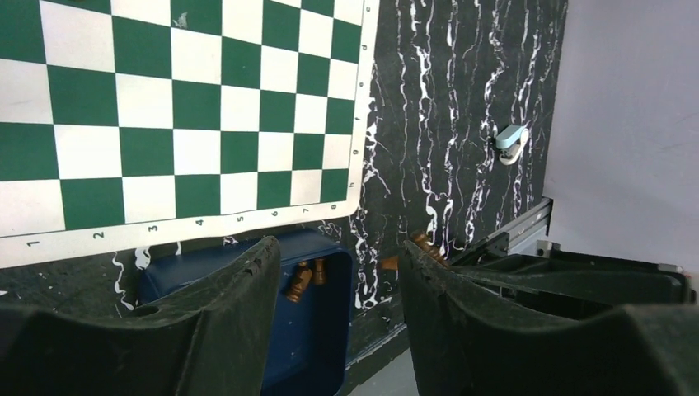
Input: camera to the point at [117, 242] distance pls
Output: 27.2 centimeters
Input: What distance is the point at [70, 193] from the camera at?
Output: 24.6 centimeters
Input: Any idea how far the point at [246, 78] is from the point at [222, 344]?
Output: 27.0 centimeters
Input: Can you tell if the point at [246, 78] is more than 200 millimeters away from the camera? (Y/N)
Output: Y
